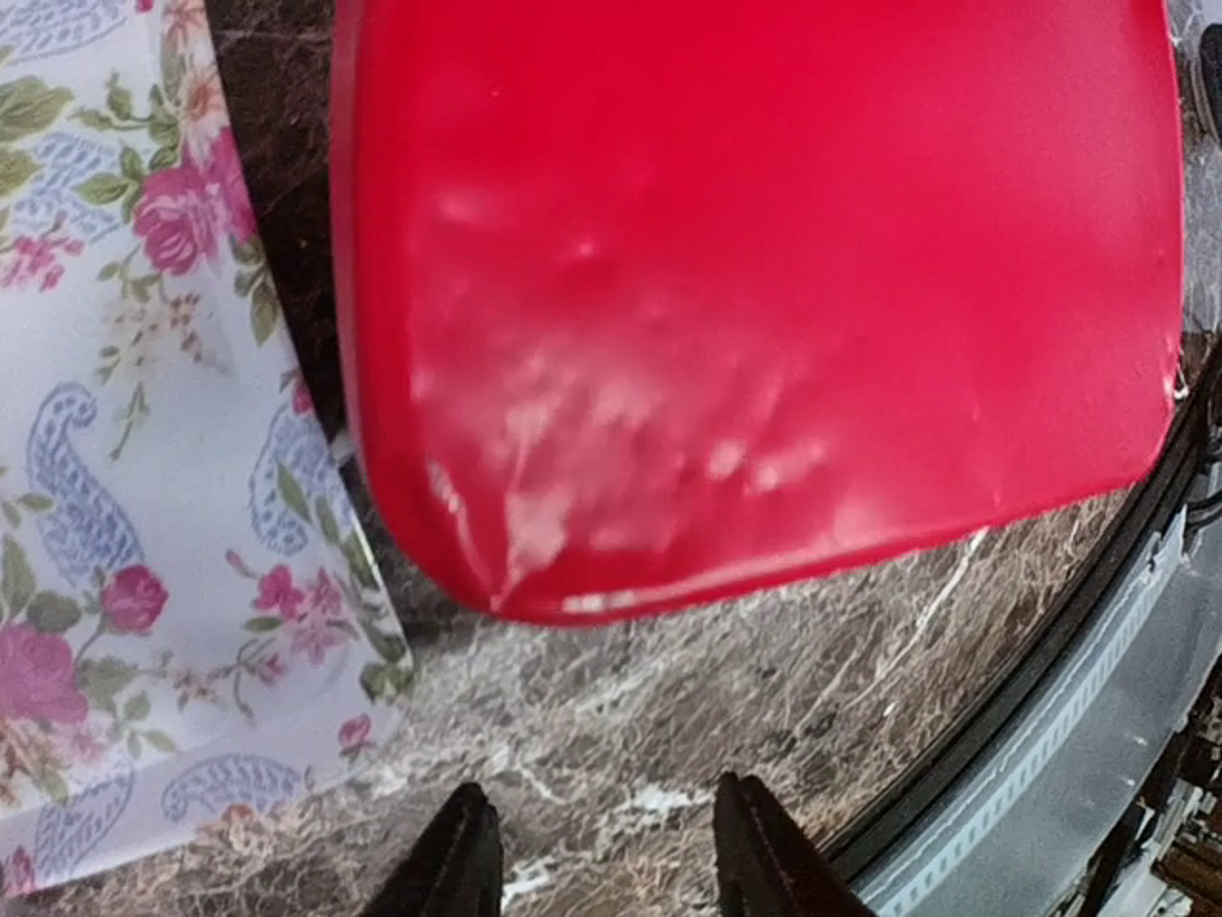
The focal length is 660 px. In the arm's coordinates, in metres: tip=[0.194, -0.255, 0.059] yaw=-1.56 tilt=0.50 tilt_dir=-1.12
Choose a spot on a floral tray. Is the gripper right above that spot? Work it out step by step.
Floral tray: pixel (205, 667)
Spot straight below the gripper: (511, 675)
Error right in the image ≈ -0.061 m
Error up in the image ≈ 0.015 m
Image right, in the arm's axes = (cos(yaw), sin(yaw)) = (cos(-1.56), sin(-1.56)) = (0.011, -1.000)
Image up, in the arm's axes = (-sin(yaw), cos(yaw)) = (1.000, 0.011)
Move = error right × image right + error up × image up = -0.061 × (0.011, -1.000) + 0.015 × (1.000, 0.011) = (0.014, 0.061) m
Goal = tip + move = (0.194, -0.255) + (0.014, 0.061) = (0.208, -0.194) m
Distance to move = √(0.014² + 0.061²) = 0.063 m
Lined up (within 0.02 m)? 0.063 ≥ 0.02, so no
